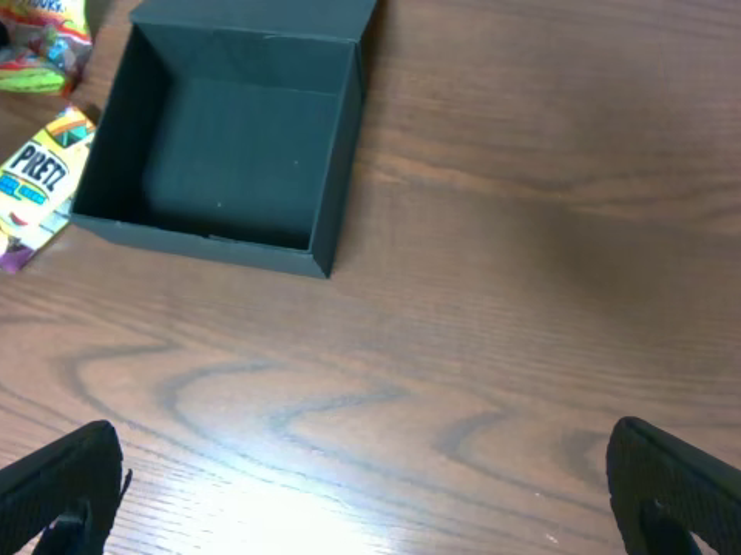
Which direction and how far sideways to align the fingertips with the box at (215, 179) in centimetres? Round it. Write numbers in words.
Left thirteen centimetres
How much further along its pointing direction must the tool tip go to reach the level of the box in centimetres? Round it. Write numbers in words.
Thirty-nine centimetres
